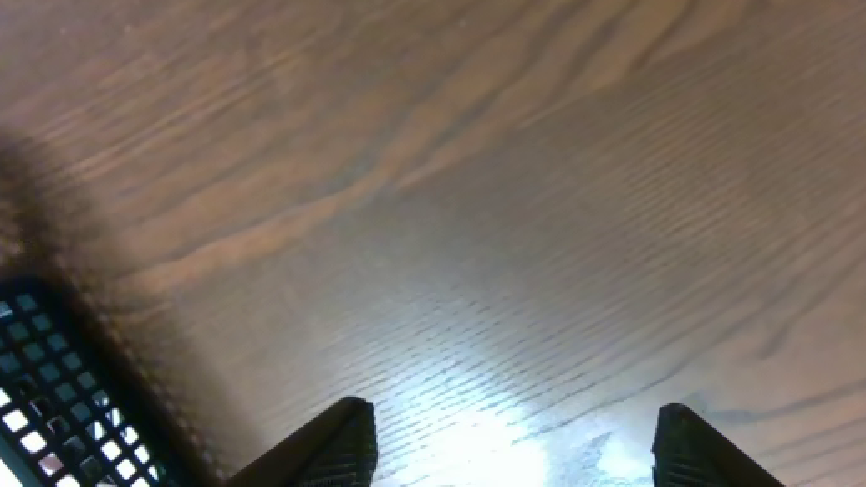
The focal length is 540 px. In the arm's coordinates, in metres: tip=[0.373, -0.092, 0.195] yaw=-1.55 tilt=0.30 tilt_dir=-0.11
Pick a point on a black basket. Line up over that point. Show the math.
Black basket: pixel (72, 427)
Where the gripper would land: (498, 256)
Error right in the picture ≈ -0.206 m
Error up in the picture ≈ -0.077 m
Picture right, in the arm's axes = (cos(yaw), sin(yaw)) = (cos(-1.55), sin(-1.55)) = (0.021, -1.000)
Picture up, in the arm's axes = (-sin(yaw), cos(yaw)) = (1.000, 0.021)
Move = error right × picture right + error up × picture up = -0.206 × (0.021, -1.000) + (-0.077) × (1.000, 0.021) = (-0.081, 0.204) m
Target = tip + move = (0.373, -0.092) + (-0.081, 0.204) = (0.292, 0.112) m
Length of the move = √((-0.081)² + 0.204²) = 0.219 m
Lined up already (within 0.02 m)? 0.219 ≥ 0.02, so no
